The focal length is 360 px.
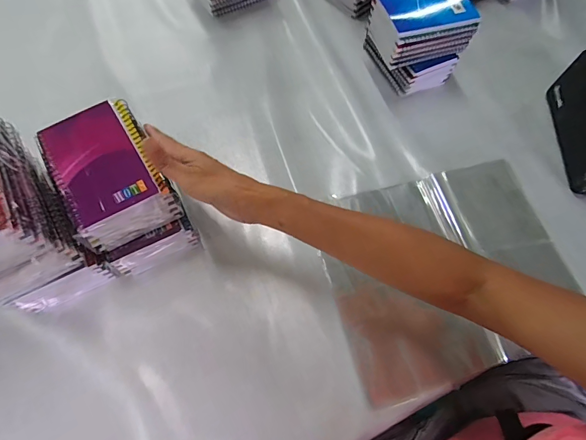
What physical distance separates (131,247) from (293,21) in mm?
466

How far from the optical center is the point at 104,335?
1.377ft

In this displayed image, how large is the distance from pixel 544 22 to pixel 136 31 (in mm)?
752

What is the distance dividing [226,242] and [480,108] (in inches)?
18.27

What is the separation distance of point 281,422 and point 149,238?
0.25 m

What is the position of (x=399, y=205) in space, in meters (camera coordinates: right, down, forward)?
(0.152, -0.020, 0.493)

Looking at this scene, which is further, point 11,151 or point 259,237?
point 259,237

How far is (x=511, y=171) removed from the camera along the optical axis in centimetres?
51.6

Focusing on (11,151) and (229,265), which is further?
(229,265)

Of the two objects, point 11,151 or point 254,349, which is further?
point 254,349

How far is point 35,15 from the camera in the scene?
0.63 meters

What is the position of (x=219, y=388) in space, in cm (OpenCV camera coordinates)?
(-8.2, 19.2, 41.5)

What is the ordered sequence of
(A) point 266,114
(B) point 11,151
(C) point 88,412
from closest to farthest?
(B) point 11,151 < (C) point 88,412 < (A) point 266,114

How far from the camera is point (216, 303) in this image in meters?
0.45

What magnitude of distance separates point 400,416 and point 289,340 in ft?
0.50

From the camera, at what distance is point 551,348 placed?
245 mm

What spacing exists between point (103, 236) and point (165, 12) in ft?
1.51

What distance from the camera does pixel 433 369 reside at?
0.43 metres

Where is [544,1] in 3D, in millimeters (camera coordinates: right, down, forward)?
(496, -430, 663)

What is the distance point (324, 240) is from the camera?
0.35 metres

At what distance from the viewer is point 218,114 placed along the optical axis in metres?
0.57

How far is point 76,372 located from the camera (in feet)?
1.31

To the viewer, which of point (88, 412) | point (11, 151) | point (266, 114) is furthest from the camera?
point (266, 114)
